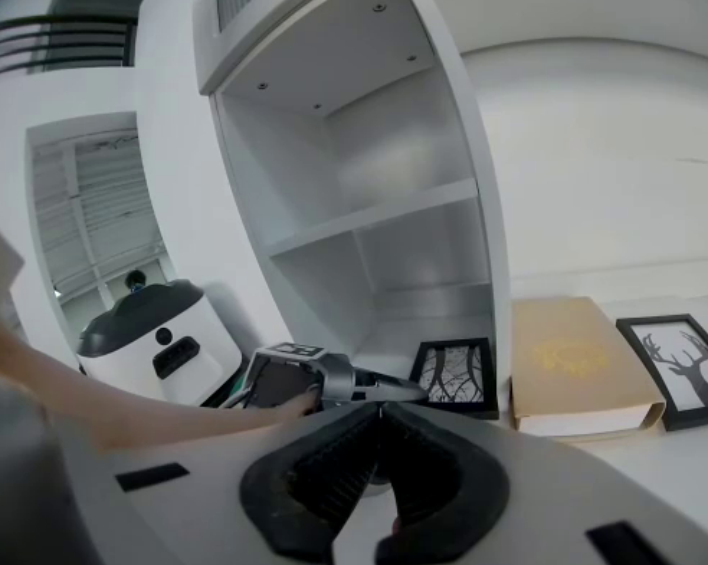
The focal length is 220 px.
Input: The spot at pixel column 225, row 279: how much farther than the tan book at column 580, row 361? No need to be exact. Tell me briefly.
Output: Just about 0.76 m.
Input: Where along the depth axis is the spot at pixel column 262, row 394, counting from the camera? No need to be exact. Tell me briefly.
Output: Its depth is about 0.20 m.
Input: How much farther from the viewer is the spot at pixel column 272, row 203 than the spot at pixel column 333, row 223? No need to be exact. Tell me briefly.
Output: by 0.09 m
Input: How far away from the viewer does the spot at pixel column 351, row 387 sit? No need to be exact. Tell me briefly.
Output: That's 0.19 m.
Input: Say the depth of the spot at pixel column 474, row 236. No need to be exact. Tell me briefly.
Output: That's 0.37 m.
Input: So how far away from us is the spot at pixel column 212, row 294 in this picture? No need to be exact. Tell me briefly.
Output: Somewhere near 1.04 m.
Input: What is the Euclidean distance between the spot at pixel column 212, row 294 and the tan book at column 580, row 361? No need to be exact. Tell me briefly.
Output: About 1.32 m.
